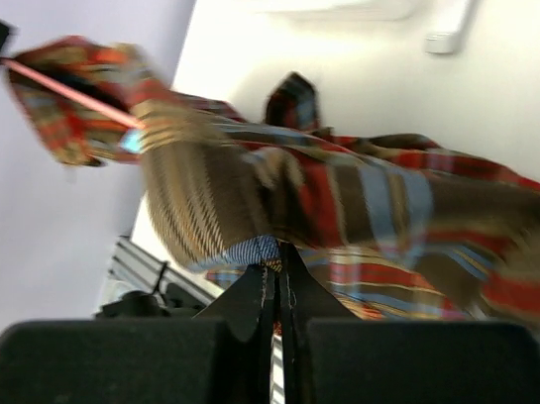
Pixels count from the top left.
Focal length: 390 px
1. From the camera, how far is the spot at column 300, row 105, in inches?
19.8 in
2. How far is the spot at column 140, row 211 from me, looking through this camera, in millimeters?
767 mm
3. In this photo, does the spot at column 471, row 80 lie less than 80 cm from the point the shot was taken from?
yes
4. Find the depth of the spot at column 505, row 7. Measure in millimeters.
365 mm
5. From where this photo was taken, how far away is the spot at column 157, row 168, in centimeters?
12.9 cm
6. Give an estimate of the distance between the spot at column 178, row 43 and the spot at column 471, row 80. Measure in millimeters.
589 mm
